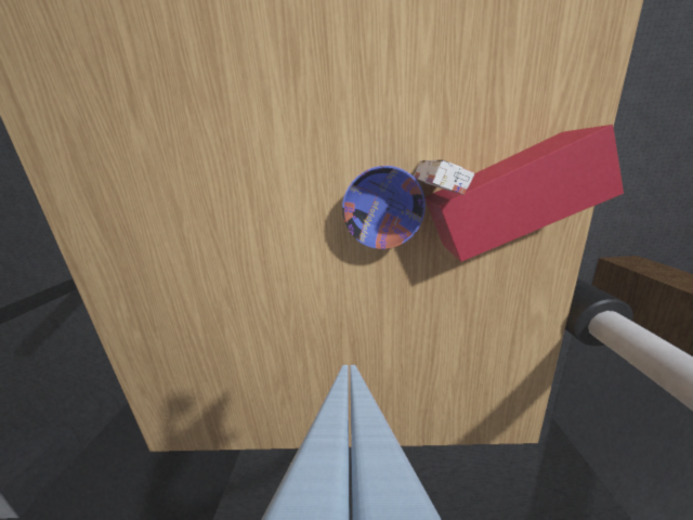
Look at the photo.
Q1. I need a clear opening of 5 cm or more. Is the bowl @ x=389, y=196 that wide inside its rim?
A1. yes

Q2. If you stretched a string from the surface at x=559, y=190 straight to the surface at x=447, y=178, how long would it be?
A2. 14 cm

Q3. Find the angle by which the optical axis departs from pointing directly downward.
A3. 20 deg

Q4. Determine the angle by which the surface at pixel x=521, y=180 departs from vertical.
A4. 90 deg

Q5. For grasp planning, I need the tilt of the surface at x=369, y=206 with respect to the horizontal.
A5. 0 deg

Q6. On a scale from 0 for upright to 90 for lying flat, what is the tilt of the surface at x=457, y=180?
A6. 90 deg

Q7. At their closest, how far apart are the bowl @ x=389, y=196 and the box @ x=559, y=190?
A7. 1 cm

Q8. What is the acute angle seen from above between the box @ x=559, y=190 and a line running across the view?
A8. 26 deg

